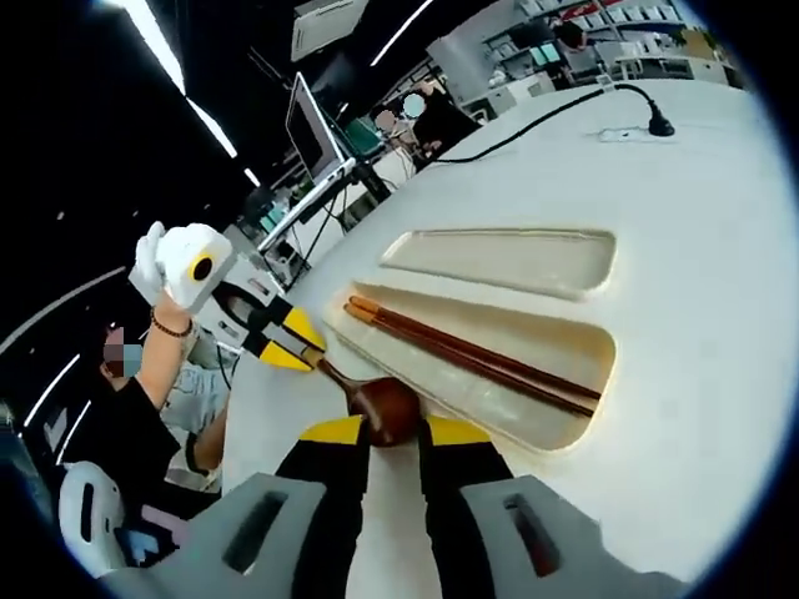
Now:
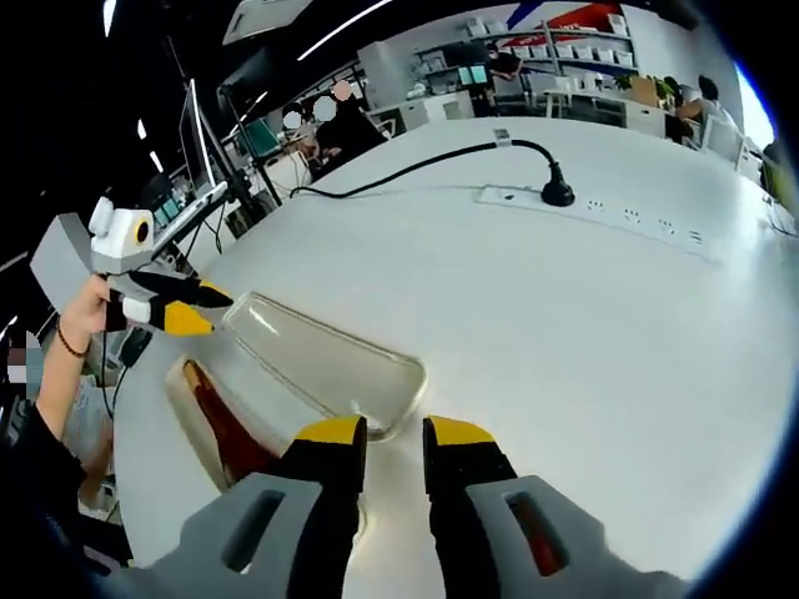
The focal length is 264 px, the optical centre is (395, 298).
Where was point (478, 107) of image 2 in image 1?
[559, 86]
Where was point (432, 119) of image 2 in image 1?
[520, 101]
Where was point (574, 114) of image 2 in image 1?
[648, 77]
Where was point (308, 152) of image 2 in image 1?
[410, 149]
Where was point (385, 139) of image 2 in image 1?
[481, 125]
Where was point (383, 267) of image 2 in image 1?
[557, 199]
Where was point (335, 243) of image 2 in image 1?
[490, 192]
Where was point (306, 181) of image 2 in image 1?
[413, 176]
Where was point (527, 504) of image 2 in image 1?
on the gripper
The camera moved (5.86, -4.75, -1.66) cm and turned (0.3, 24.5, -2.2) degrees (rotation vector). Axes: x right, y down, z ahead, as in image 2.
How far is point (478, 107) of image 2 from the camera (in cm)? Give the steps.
Match in image 1: (559, 86)
Lens distortion: too large to triangulate
Estimated depth ≈ 288.8 cm
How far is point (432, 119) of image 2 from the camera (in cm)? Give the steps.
Match in image 1: (520, 101)
Lens distortion: too large to triangulate
Estimated depth ≈ 248.0 cm
